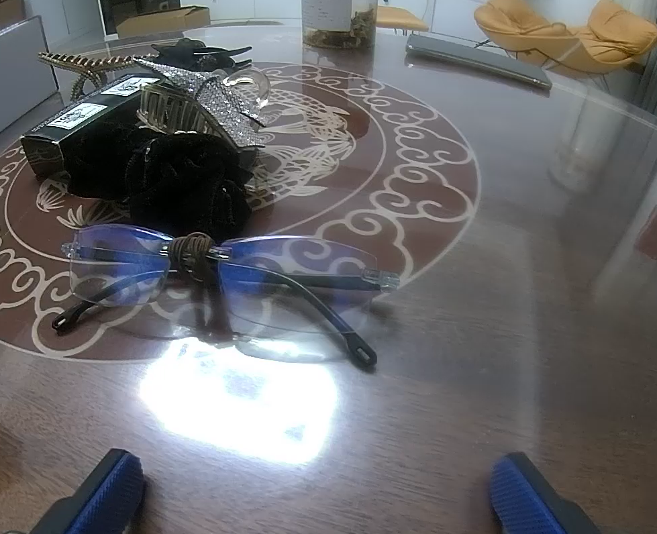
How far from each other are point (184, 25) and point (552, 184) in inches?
118.13

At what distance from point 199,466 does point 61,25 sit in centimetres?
501.7

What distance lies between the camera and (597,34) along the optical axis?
5.245ft

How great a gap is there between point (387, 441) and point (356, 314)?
2.02 inches

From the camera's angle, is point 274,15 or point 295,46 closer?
point 295,46

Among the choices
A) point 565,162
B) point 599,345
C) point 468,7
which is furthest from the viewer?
point 468,7

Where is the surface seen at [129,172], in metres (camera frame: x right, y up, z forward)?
(-0.090, 0.046, 0.171)

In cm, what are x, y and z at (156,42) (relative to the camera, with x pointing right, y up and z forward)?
(-24.4, 34.1, 50.7)

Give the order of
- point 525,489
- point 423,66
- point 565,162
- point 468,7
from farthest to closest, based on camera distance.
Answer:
point 468,7 > point 423,66 > point 565,162 > point 525,489

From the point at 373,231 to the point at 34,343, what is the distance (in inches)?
6.24

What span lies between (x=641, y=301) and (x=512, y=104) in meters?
0.24

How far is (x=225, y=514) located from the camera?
100 millimetres

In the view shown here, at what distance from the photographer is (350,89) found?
0.32 metres

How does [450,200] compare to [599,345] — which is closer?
[599,345]

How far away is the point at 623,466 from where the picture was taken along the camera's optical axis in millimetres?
109

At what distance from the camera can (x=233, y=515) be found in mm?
100

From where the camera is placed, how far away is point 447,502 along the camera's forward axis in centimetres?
10.4

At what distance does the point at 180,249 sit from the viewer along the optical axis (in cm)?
14.7

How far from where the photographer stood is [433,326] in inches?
5.96

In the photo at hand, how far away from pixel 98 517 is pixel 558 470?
0.14 meters

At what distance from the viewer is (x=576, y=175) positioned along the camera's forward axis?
25.1cm

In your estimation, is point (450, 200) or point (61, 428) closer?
point (61, 428)

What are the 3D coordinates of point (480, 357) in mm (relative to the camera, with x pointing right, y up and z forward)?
(56, -32, 142)
